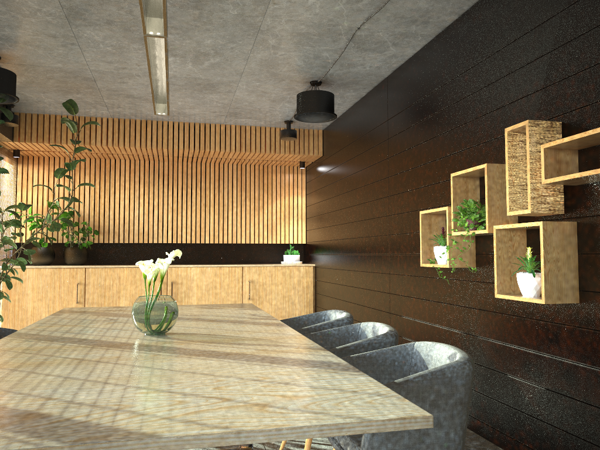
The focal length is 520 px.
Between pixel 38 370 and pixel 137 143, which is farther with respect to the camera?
pixel 137 143

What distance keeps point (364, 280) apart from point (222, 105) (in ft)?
10.1

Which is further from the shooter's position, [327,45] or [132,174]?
[132,174]

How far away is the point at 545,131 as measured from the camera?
326 centimetres

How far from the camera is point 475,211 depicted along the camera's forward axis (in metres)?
3.77

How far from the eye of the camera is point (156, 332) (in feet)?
10.7

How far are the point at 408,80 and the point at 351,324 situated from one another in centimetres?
271

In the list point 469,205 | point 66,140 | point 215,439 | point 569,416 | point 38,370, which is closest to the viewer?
point 215,439

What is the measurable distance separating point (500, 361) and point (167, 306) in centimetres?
245

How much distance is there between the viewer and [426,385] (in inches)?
96.0

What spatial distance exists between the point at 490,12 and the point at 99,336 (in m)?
3.70

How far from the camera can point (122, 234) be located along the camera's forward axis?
348 inches

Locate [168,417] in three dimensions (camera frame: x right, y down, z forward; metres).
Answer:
(-0.41, 0.60, 1.63)

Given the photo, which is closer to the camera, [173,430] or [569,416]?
[173,430]

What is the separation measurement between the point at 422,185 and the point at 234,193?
15.8ft

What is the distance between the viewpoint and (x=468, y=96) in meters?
4.34

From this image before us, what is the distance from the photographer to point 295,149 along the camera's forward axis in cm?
847

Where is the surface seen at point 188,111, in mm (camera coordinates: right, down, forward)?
(-1600, -1633, 7446)

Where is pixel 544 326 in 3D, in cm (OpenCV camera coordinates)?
(161, 67, 342)

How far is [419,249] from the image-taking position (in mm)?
5172

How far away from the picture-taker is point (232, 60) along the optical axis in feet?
18.0

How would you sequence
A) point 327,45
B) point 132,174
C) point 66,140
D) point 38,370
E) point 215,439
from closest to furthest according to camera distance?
1. point 215,439
2. point 38,370
3. point 327,45
4. point 66,140
5. point 132,174

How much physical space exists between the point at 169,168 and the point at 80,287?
2.48 meters
